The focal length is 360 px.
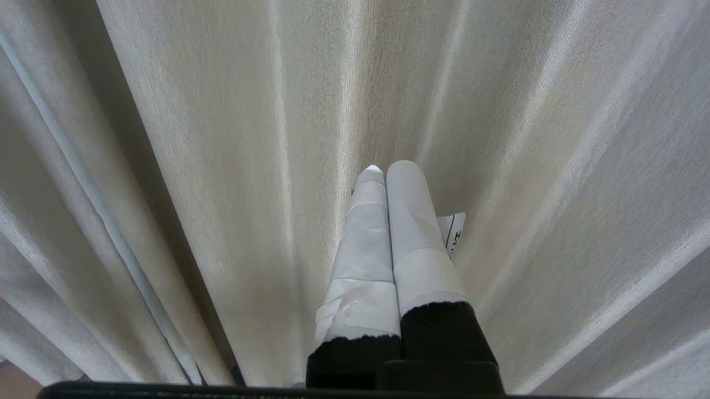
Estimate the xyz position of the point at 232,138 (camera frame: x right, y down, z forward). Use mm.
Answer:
(-188, -94, 541)

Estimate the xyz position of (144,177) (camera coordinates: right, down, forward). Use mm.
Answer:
(-338, -37, 569)

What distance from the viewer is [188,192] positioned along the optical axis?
0.596 m

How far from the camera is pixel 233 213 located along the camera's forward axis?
64.6cm

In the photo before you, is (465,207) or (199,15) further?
(465,207)

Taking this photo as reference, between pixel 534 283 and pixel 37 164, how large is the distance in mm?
870

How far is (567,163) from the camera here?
0.541 metres

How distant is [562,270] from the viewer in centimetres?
68.6

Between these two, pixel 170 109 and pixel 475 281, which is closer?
pixel 170 109

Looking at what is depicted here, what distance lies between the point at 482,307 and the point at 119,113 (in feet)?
2.503

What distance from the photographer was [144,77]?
0.459 meters

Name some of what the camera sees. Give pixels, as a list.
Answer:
- curtain fabric (221, 165)
- small white printed tag (455, 233)

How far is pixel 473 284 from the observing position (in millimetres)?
744

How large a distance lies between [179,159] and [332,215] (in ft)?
0.892

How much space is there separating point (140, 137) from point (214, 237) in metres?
0.232

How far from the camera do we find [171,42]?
436 millimetres

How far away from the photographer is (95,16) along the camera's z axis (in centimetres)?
40.6
